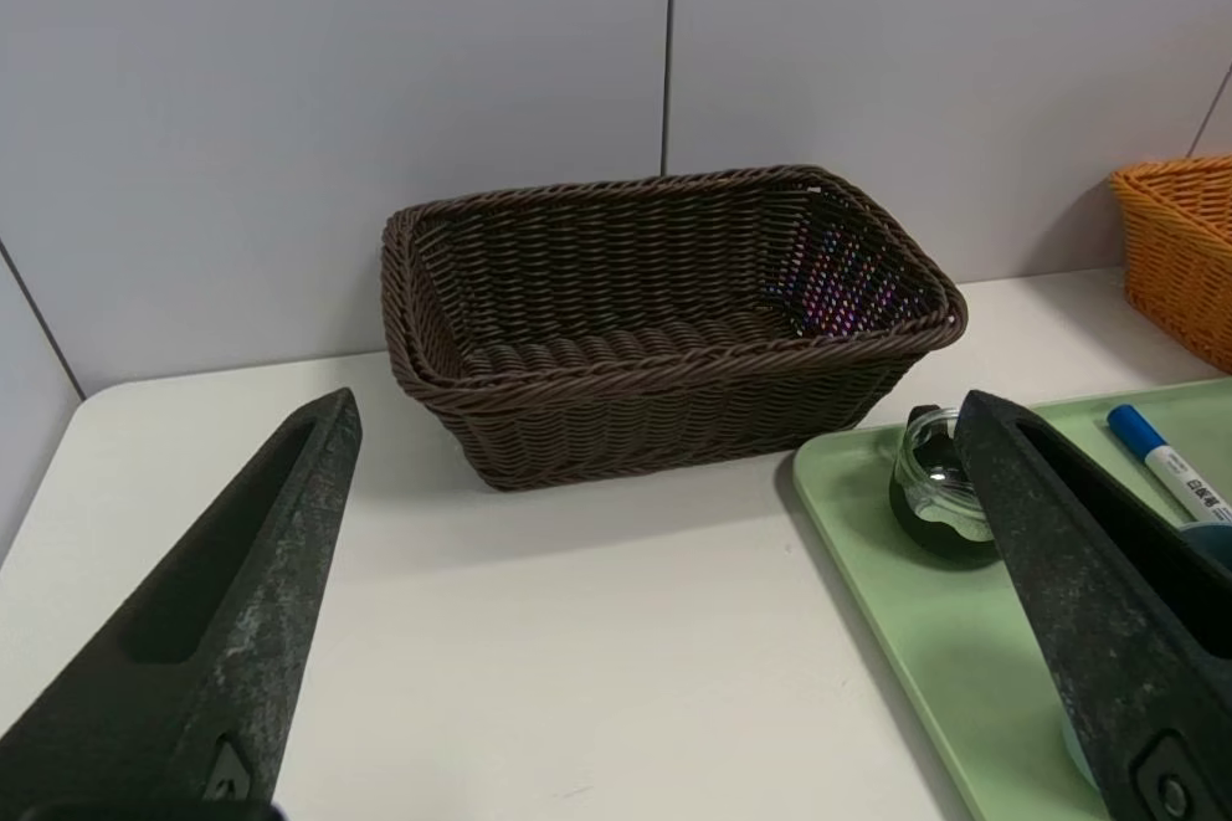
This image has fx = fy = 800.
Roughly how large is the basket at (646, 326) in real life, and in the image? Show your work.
Real size ≈ 29.3 cm
Edge pixels: (391, 356), (950, 282)
Apparent size = √((950 - 391)² + (356 - 282)²) = 564 px
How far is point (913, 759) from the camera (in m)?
0.327
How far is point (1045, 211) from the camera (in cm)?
58.9
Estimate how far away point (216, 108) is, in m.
0.443
